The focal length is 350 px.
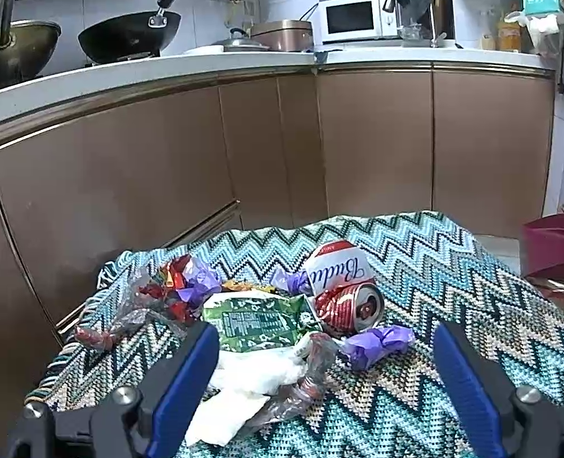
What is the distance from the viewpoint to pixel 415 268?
1.426 ft

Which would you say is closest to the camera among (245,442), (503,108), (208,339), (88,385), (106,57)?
(208,339)

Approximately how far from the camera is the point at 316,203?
136.4cm

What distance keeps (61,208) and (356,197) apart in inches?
44.60

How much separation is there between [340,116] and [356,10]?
74.2 cm

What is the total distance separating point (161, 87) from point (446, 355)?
0.687m

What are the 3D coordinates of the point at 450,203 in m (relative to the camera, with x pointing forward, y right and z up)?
(1.207, 0.639, 0.101)

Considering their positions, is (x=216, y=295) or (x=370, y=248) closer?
(x=216, y=295)

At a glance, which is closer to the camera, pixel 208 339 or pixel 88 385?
pixel 208 339

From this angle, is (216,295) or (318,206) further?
(318,206)

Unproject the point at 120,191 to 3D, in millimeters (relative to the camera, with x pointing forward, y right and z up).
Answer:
(584, -298, 68)

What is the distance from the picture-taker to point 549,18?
585 mm

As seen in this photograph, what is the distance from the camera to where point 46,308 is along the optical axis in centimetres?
45.6

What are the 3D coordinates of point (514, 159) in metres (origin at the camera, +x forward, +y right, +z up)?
(1.012, 0.819, 0.256)

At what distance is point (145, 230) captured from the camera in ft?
2.122

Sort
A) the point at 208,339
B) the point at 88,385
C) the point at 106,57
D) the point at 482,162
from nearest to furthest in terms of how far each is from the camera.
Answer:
the point at 208,339 < the point at 88,385 < the point at 106,57 < the point at 482,162

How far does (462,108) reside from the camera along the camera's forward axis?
1.035 m

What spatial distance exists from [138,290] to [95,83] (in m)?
0.353

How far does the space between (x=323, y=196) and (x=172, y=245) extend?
0.834 m

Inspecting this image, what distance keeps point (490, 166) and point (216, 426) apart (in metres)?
1.216

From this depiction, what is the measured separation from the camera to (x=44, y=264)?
45.4 cm

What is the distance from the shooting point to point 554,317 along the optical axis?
0.945 ft

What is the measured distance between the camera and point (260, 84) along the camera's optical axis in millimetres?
931
